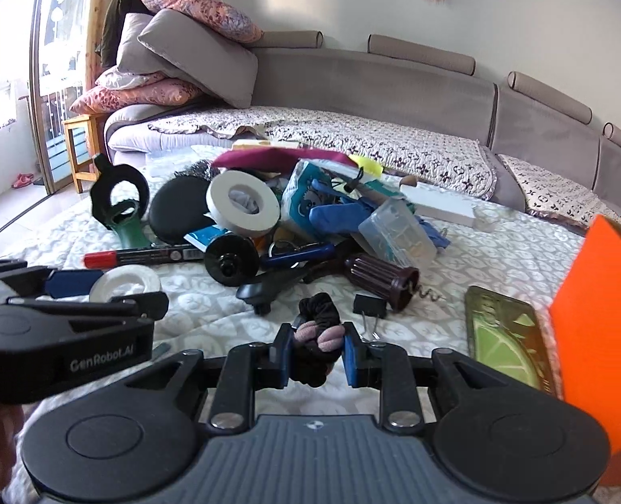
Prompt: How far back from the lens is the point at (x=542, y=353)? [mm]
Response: 137 mm

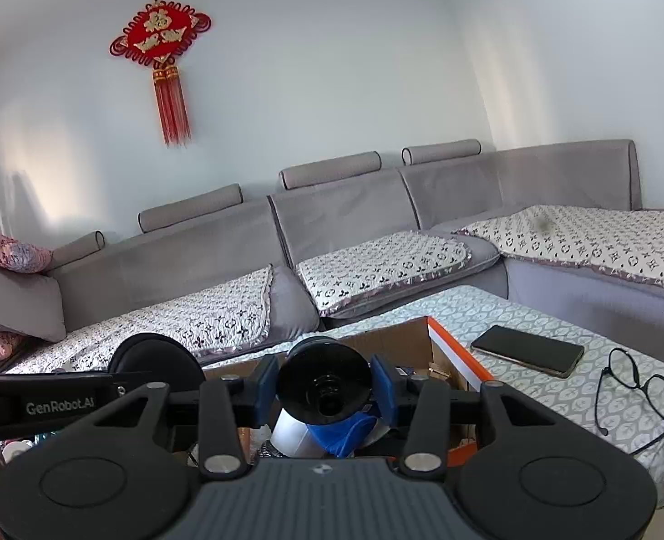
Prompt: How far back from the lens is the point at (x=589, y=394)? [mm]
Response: 211 mm

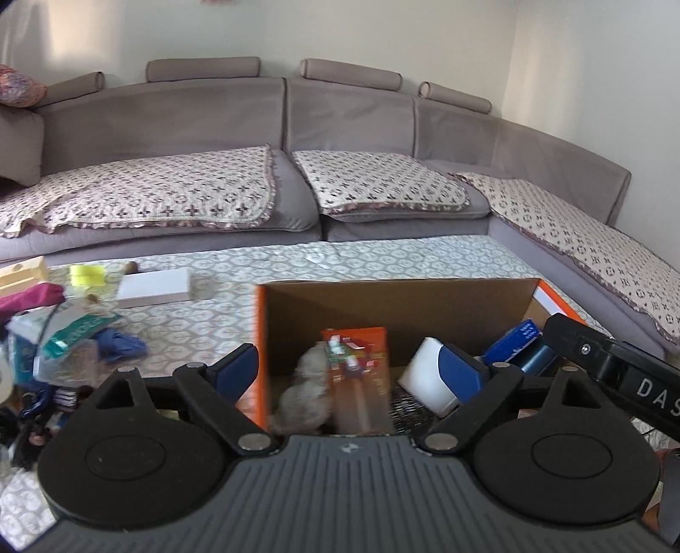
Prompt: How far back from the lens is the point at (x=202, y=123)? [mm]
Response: 981 mm

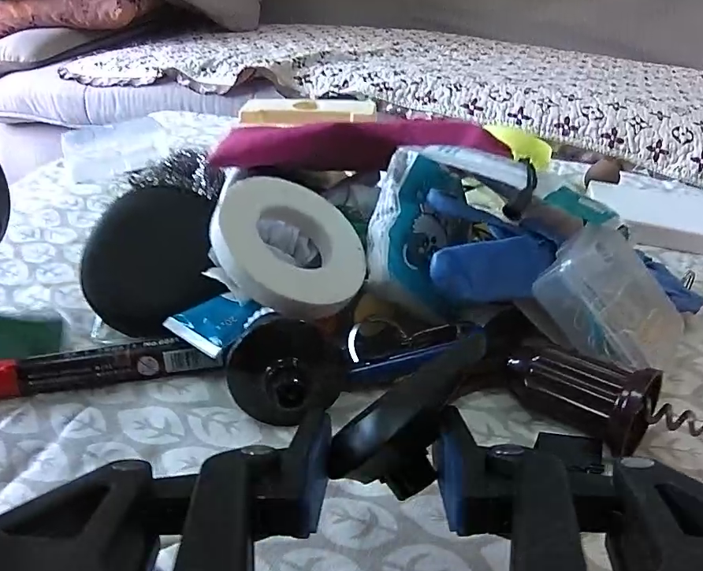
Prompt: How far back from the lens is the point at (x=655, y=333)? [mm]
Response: 177 mm

